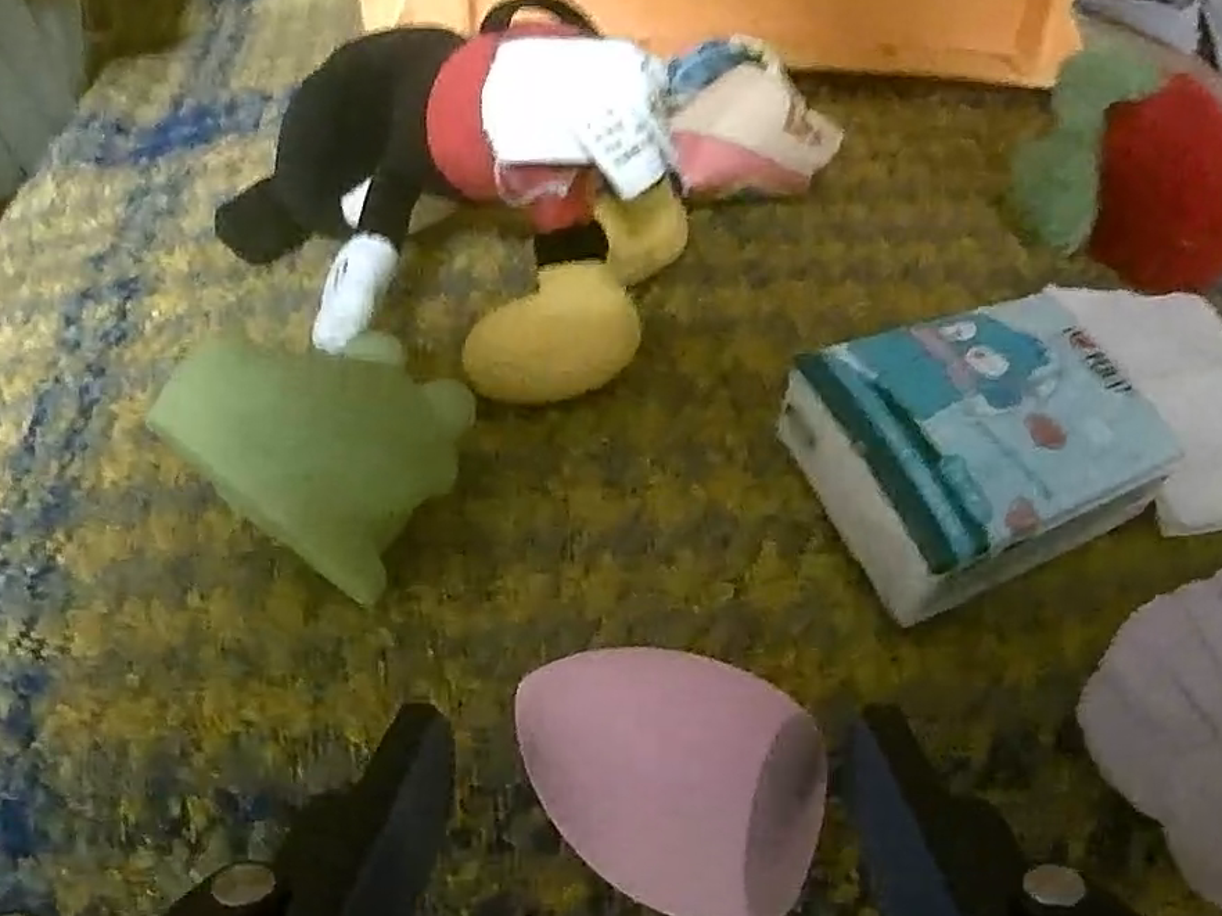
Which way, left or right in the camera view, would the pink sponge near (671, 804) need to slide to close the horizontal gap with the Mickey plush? left
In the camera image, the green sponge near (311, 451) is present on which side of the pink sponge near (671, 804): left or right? left
